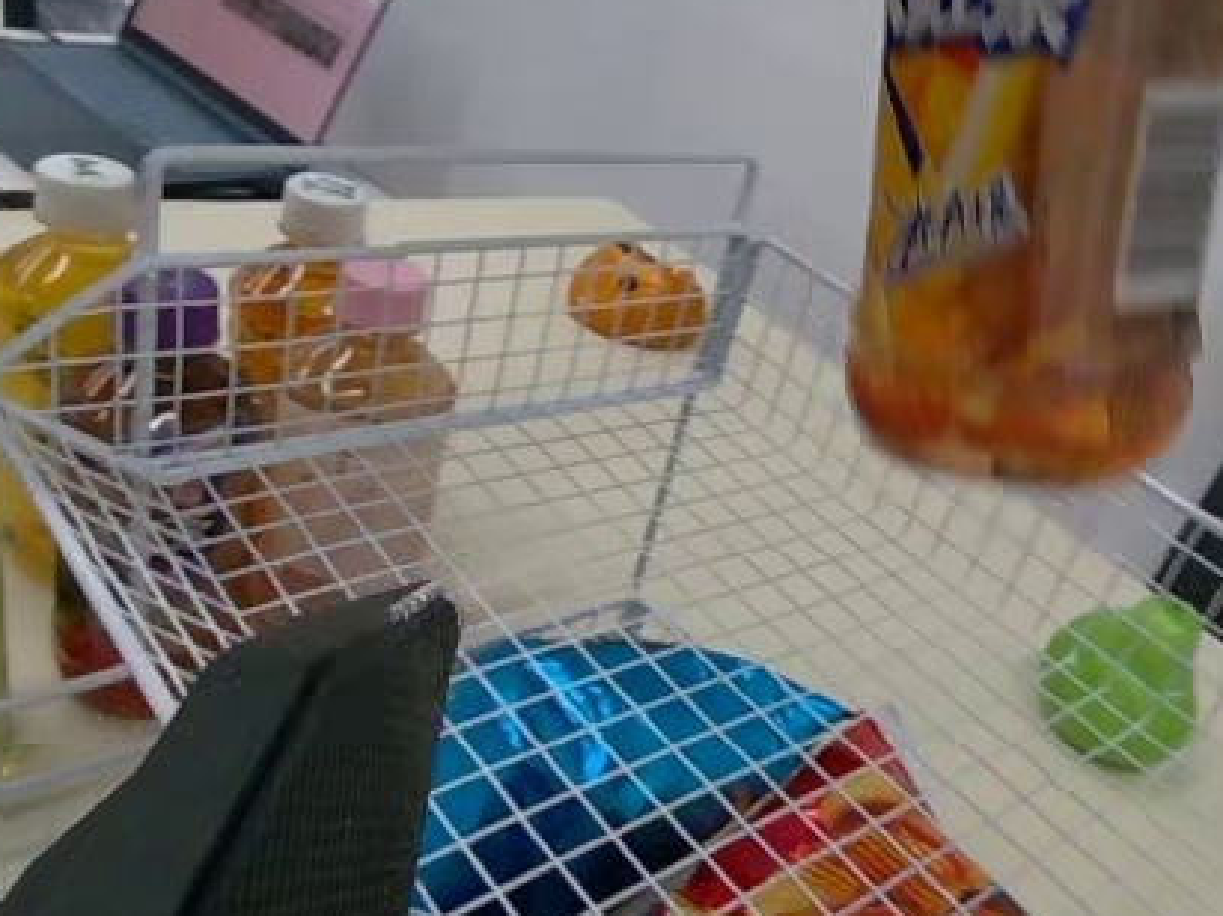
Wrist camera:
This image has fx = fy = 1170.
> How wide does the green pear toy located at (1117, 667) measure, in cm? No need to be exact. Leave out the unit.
7
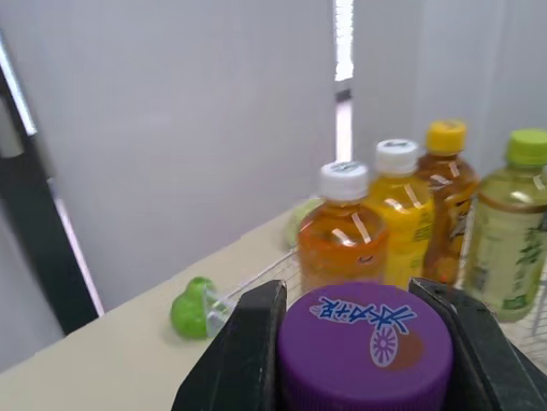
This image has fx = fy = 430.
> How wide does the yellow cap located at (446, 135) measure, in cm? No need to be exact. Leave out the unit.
3
